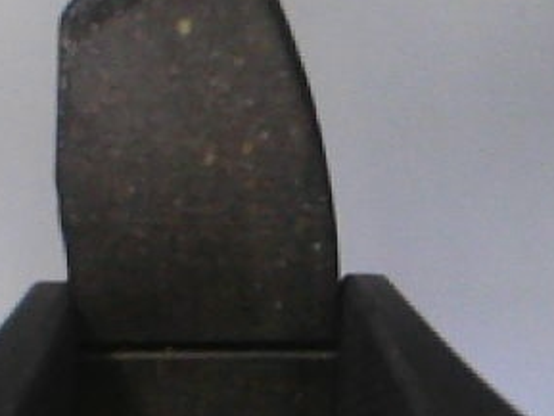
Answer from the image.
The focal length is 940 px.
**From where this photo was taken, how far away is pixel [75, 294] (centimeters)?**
approx. 11.5 centimeters

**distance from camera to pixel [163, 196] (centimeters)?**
approx. 12.0 centimeters

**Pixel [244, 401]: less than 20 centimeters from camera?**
yes

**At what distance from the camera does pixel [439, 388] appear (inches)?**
approx. 3.3 inches

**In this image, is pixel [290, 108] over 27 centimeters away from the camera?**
no

